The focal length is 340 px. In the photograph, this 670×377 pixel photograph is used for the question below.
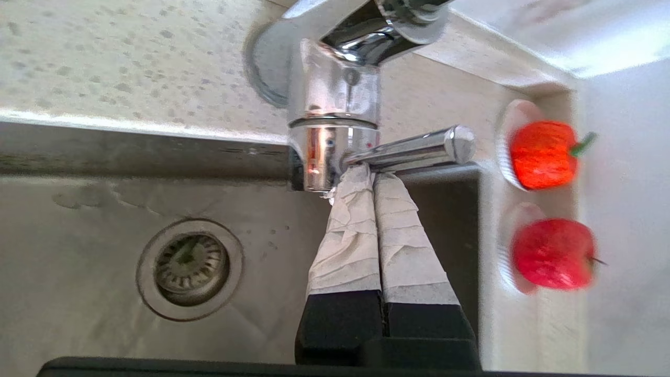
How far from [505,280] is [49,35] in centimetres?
44.0

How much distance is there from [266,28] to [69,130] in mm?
135

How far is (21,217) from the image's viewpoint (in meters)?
0.31

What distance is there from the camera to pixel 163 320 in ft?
1.24

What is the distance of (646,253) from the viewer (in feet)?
1.23

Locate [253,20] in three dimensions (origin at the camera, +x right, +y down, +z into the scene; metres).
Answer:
(-0.055, -0.116, 0.227)

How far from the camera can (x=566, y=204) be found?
42.3 cm

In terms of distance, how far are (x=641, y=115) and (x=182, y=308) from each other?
0.57 metres

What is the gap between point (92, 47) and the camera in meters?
0.17

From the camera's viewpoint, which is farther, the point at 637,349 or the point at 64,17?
the point at 637,349

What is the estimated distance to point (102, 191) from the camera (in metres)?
0.35

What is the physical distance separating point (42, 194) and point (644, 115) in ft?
2.08

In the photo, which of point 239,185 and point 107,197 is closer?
point 107,197

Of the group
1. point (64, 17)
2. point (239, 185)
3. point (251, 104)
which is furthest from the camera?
point (239, 185)

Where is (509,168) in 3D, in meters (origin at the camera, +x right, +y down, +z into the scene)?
(0.205, -0.028, 0.399)

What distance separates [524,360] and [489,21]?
380 millimetres

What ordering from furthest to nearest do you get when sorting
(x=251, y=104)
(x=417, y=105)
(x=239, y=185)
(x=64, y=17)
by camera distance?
(x=239, y=185), (x=417, y=105), (x=251, y=104), (x=64, y=17)

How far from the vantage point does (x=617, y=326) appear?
15.41 inches

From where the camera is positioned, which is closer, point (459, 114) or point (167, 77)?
point (167, 77)

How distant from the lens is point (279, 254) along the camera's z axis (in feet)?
1.53

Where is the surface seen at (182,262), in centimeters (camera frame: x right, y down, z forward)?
(-17.8, 8.1, 39.6)

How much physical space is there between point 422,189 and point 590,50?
8.91 inches

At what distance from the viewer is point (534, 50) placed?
0.33m
